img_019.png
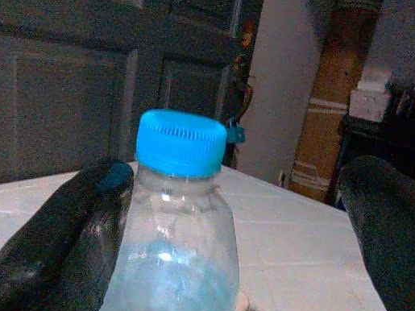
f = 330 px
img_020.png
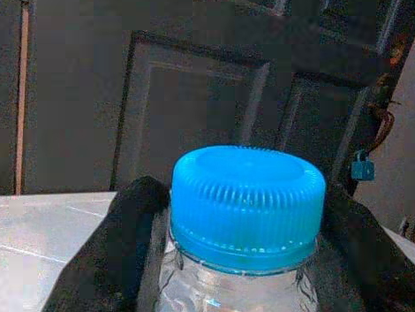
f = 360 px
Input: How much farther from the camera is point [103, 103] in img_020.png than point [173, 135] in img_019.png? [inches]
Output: 14 inches
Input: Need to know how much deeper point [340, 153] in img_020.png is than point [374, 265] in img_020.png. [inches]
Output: 30 inches
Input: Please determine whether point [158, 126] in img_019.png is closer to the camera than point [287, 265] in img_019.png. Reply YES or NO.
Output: YES
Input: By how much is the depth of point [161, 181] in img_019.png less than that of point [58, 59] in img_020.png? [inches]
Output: 12 inches
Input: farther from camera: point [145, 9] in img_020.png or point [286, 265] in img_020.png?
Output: Point [145, 9] in img_020.png
